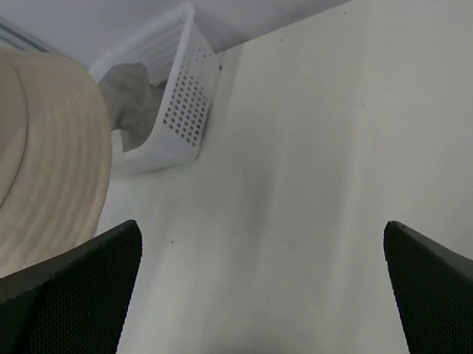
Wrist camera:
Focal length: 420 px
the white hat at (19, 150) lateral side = left
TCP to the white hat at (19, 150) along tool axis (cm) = 9
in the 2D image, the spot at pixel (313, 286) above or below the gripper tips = below
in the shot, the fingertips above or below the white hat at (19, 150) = below
